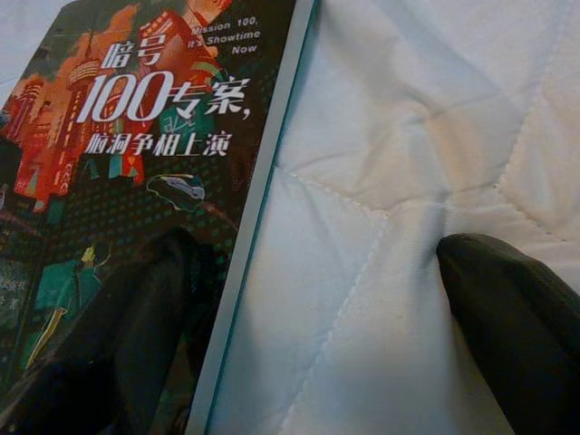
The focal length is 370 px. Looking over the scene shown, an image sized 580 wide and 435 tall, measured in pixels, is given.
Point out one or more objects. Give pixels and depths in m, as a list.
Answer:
- cover (136,163): 0.125 m

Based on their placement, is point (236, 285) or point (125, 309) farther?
point (236, 285)

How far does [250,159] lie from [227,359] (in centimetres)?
5.6

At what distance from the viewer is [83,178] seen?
13.3 cm

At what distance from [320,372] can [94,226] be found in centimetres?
8.6

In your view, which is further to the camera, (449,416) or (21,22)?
(21,22)

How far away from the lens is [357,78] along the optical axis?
0.388 feet

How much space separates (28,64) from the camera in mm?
182

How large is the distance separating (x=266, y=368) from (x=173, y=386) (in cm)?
2.4

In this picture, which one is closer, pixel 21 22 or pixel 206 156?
pixel 206 156

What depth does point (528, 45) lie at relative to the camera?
0.336 feet

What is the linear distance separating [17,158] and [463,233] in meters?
0.168

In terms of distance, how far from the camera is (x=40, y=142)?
150mm

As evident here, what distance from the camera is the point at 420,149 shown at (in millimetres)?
105

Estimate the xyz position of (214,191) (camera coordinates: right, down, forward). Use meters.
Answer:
(-0.022, -0.007, 0.109)

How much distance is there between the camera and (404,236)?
99 mm

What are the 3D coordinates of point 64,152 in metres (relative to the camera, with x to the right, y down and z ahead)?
(-0.087, -0.024, 0.142)

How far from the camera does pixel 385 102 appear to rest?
11.3 cm
